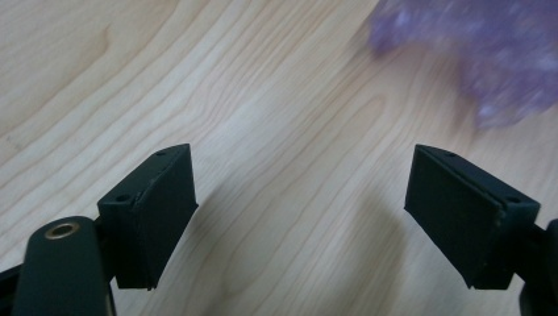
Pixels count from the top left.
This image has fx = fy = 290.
Q1. Which one's further back, the spot at pixel 220,88 or the spot at pixel 349,233?
A1. spot at pixel 220,88

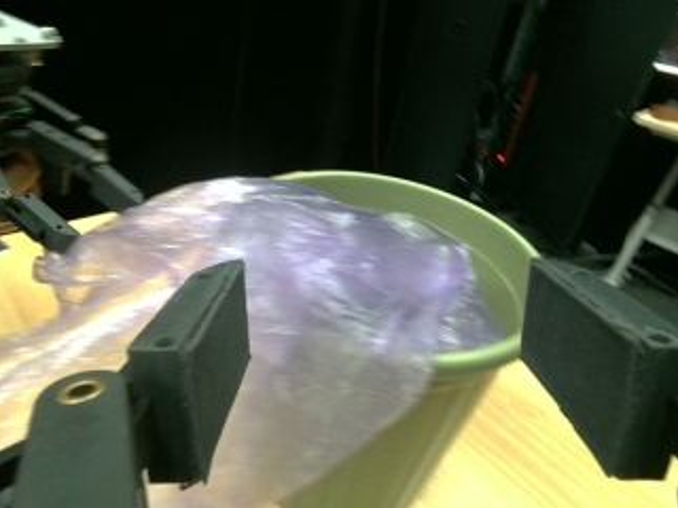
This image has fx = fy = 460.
Q2. Which one's further back, the spot at pixel 312,121 or the spot at pixel 119,185?
A2. spot at pixel 312,121

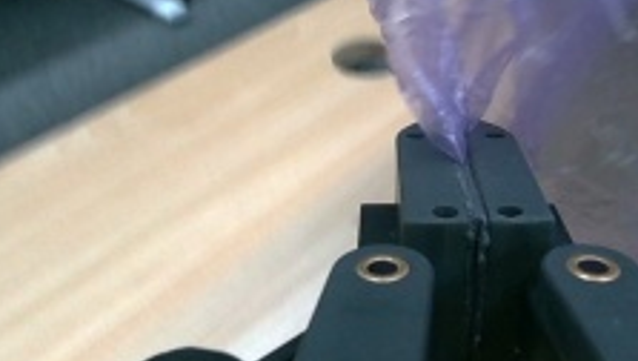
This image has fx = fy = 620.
Q3. Which one's further back, the spot at pixel 12,58 or the spot at pixel 287,138?
A3. spot at pixel 12,58

